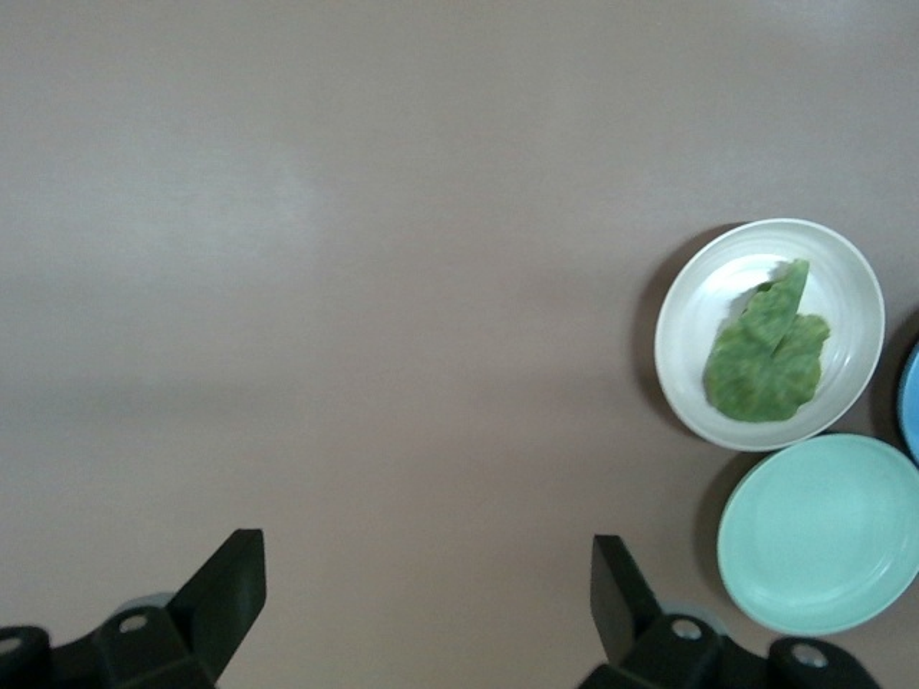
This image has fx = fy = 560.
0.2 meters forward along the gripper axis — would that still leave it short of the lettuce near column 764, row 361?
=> yes
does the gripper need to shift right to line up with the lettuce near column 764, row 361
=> yes
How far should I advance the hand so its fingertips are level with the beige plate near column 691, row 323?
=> Looks like 0.325 meters.
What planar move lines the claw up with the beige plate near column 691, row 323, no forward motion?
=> Correction is 0.207 meters right and 0.057 meters up.
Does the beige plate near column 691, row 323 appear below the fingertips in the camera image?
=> No.
